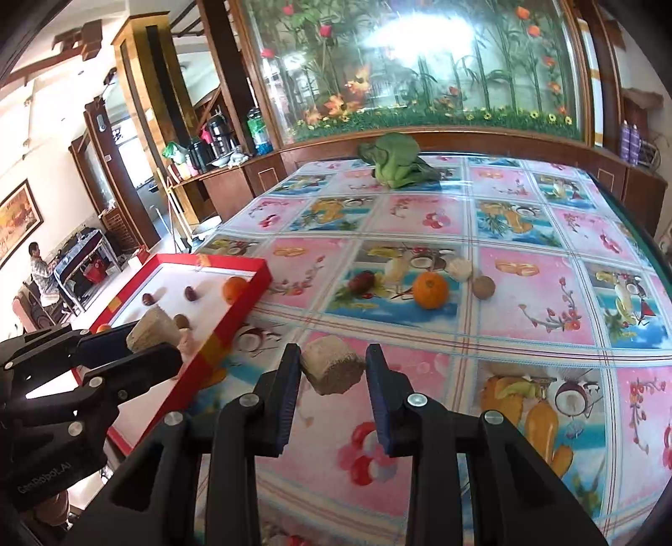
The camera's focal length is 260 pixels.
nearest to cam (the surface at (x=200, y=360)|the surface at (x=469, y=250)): surface at (x=200, y=360)
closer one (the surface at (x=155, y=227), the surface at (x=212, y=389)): surface at (x=212, y=389)
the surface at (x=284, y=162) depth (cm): 145.4
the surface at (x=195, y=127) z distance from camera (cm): 170.7
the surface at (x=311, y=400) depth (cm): 18.2
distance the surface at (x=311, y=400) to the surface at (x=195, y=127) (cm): 240.6
